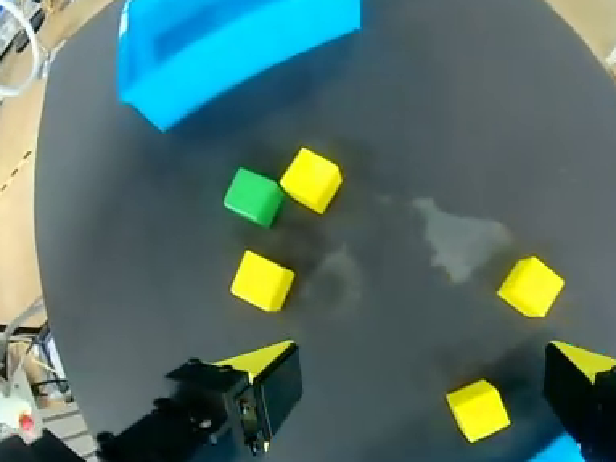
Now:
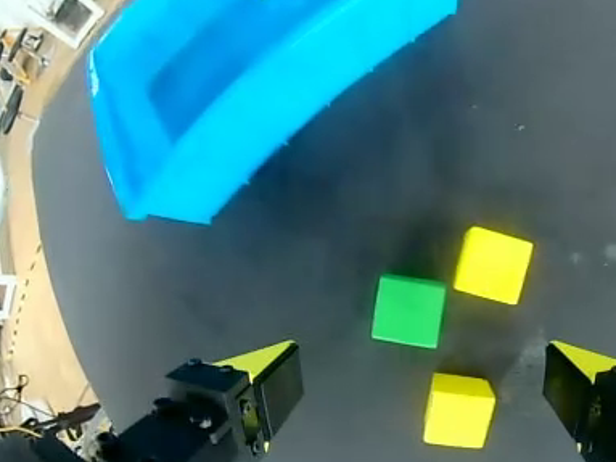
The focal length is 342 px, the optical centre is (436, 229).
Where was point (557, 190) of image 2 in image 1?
[387, 150]
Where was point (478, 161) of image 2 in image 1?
[337, 122]
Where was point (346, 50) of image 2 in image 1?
[276, 36]
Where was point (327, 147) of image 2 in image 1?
[250, 97]
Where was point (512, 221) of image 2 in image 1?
[346, 163]
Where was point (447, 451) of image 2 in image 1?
[256, 331]
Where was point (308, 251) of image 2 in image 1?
[215, 159]
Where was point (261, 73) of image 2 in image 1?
[219, 36]
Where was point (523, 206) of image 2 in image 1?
[357, 156]
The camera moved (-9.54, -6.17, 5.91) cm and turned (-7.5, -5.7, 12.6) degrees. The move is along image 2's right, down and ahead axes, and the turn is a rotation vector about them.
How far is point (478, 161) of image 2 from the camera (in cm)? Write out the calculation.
Same point in image 1: (337, 122)
Lens distortion: too large to triangulate
Depth by eye ≈ 18.4 cm
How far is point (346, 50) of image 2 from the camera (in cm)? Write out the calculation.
Same point in image 1: (276, 36)
Lens distortion: too large to triangulate
Depth by eye ≈ 15.4 cm
